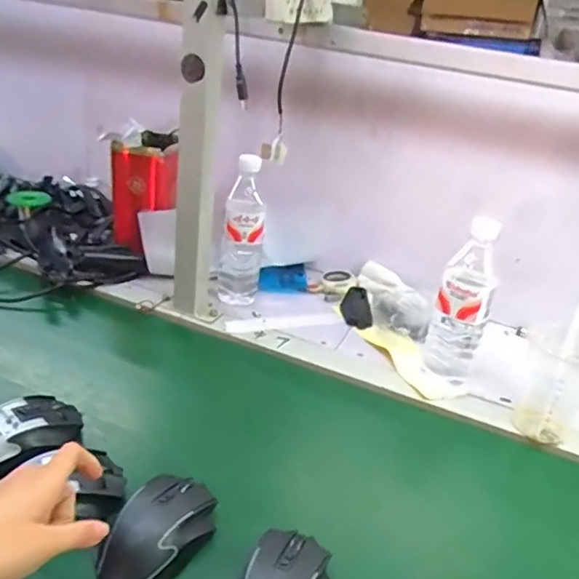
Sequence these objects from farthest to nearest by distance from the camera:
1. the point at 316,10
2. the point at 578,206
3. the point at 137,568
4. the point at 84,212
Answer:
1. the point at 84,212
2. the point at 578,206
3. the point at 316,10
4. the point at 137,568

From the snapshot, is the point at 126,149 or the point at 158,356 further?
the point at 126,149

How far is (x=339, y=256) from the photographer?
1.060 metres

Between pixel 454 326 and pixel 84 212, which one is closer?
pixel 454 326

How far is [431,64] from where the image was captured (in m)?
0.839

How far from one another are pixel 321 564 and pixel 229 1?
0.573m

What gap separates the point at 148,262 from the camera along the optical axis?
3.024 feet

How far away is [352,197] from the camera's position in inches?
39.64

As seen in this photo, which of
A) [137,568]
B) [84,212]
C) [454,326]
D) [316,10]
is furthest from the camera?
[84,212]

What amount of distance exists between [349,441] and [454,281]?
0.248m

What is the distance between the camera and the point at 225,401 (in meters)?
0.754

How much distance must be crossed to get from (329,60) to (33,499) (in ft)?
2.265

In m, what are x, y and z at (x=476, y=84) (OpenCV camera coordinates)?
(0.275, -0.301, 0.854)

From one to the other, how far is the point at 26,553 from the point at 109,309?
0.530 metres

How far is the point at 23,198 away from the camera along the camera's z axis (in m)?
1.035

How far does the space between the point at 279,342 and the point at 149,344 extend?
0.181 meters

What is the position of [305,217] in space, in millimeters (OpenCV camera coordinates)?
(27, -126, 1020)

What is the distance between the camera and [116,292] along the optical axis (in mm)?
933

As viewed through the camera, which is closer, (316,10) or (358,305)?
(316,10)

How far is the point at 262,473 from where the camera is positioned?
732 mm

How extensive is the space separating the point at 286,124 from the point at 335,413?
439 millimetres

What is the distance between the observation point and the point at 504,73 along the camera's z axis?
32.96 inches

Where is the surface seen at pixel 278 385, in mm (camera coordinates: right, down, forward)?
(-15, 126, 767)
